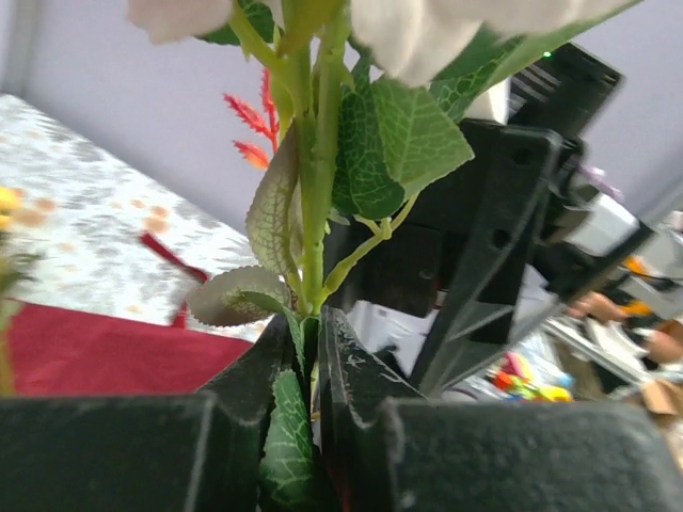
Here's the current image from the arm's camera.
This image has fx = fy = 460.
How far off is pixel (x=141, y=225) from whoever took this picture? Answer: Looks like 28.4 in.
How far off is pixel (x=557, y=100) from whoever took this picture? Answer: Looks like 9.7 in.
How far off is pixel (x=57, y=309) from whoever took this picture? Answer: Looks like 20.8 in.
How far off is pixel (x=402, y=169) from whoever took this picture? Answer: Looks like 4.0 in.
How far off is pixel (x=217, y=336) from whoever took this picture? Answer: Looks like 24.9 in.
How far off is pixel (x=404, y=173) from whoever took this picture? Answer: Looks like 4.0 in.
